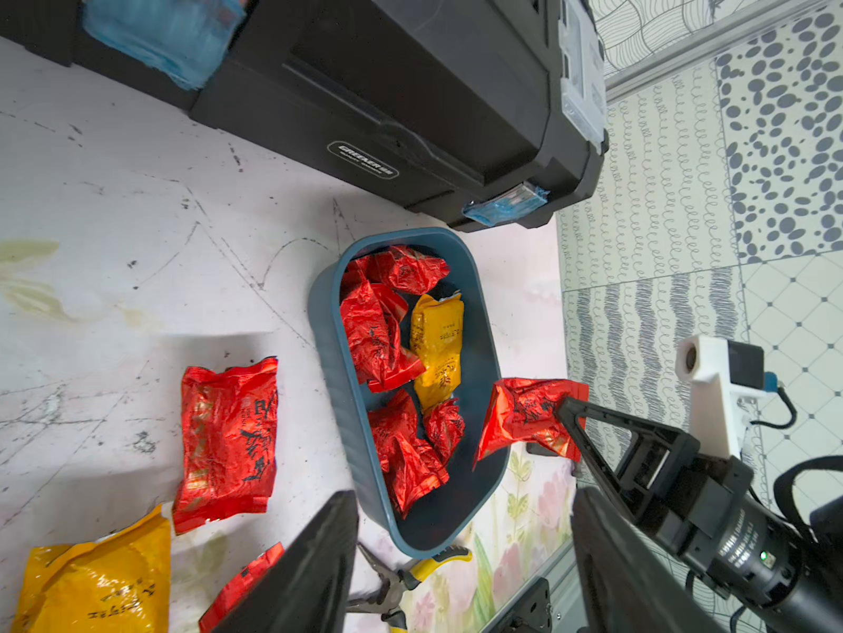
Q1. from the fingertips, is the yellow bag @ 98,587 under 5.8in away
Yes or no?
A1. No

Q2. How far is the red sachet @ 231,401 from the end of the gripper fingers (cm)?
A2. 20cm

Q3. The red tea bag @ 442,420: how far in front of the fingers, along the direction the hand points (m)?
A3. 0.19m

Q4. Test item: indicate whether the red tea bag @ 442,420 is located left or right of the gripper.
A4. Left

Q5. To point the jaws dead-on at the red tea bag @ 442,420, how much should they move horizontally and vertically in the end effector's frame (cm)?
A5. 2cm left, 15cm down

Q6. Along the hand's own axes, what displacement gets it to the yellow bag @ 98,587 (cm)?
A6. 17cm left, 10cm down, 3cm forward

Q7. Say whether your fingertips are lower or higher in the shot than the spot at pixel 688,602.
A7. Higher

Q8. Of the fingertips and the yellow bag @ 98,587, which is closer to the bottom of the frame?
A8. The yellow bag @ 98,587

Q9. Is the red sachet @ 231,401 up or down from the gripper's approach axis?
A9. Down

